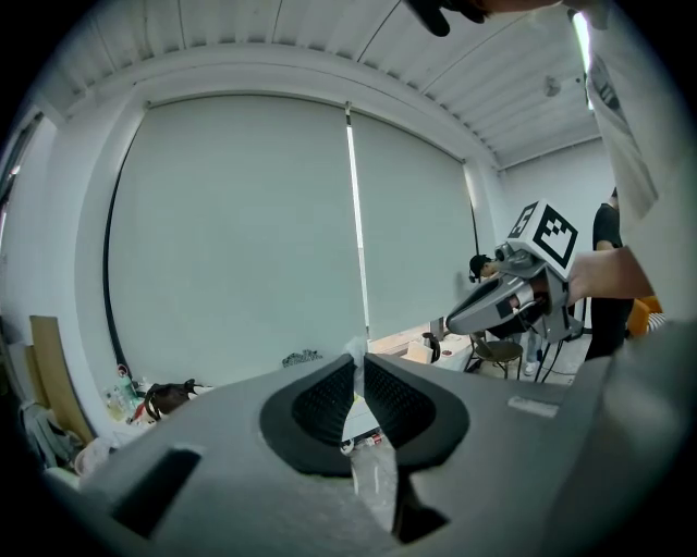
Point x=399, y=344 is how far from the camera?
From where the picture was taken, point x=399, y=344 is about 57.7 inches away.

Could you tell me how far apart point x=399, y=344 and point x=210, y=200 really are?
The Euclidean distance from point x=399, y=344 to point x=210, y=200 measures 71.0 inches.

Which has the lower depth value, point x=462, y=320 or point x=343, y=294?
In this photo, of point x=462, y=320 and point x=343, y=294, the one closer to the camera is point x=462, y=320.

